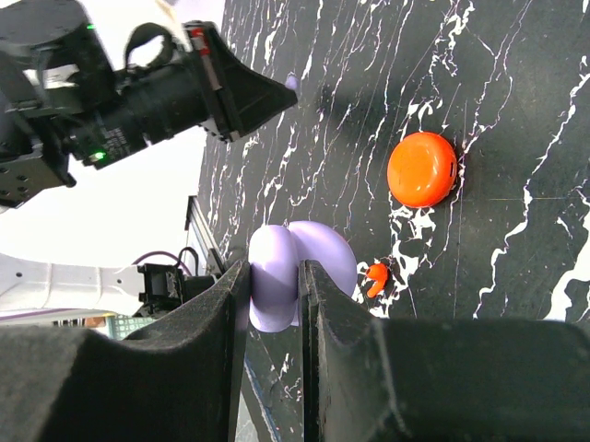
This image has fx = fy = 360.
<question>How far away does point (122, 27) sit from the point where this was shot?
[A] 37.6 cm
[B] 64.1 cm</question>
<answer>[B] 64.1 cm</answer>
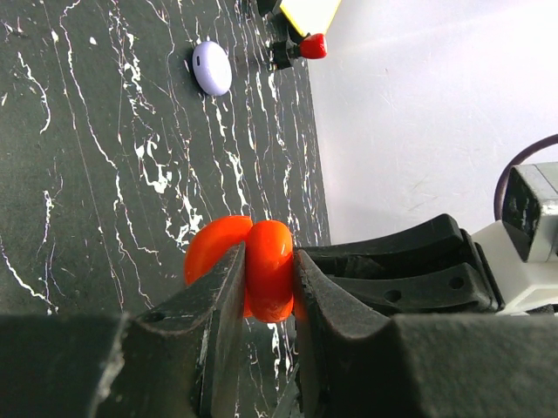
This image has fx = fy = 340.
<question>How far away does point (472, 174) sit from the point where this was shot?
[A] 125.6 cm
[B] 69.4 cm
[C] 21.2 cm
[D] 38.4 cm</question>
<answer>[B] 69.4 cm</answer>
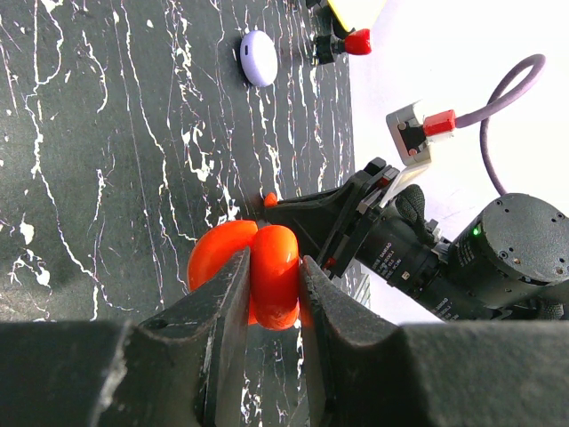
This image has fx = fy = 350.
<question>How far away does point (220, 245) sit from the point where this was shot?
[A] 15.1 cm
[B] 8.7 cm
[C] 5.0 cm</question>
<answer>[A] 15.1 cm</answer>
